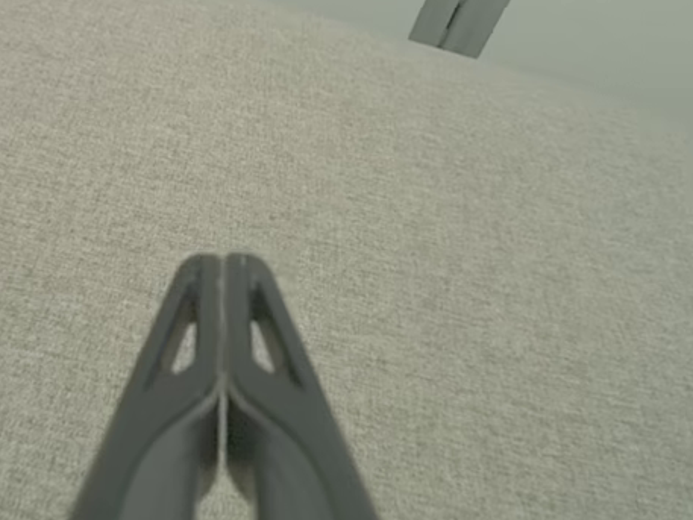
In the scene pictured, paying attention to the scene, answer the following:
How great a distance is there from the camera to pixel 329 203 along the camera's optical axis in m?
0.275

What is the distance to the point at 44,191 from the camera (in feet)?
0.746

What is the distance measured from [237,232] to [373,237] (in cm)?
5.1

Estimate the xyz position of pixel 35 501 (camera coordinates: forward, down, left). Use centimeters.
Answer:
(16.1, 5.6, 7.1)

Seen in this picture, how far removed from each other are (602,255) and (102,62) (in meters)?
0.215

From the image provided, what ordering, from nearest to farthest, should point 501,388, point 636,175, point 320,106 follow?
1. point 501,388
2. point 320,106
3. point 636,175

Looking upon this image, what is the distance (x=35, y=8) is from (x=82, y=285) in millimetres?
170

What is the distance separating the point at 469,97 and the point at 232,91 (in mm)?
132

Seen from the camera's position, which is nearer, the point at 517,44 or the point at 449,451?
the point at 449,451

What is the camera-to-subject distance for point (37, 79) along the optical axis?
0.269 meters

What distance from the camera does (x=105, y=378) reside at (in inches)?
7.46

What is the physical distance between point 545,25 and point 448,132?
17.87 inches

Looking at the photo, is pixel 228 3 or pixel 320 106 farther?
pixel 228 3

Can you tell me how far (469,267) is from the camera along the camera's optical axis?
0.904 ft

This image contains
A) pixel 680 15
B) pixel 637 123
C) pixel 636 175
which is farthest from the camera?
pixel 680 15

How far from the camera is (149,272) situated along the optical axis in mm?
220

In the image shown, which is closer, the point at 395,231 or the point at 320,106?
the point at 395,231

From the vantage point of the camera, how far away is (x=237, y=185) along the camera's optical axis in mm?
264

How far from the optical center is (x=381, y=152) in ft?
1.025

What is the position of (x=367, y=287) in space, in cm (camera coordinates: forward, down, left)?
(25.0, 0.8, -0.7)

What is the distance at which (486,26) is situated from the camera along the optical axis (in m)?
0.741

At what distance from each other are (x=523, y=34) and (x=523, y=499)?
0.619m

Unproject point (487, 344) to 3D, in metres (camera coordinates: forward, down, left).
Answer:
(0.252, 0.027, -0.045)
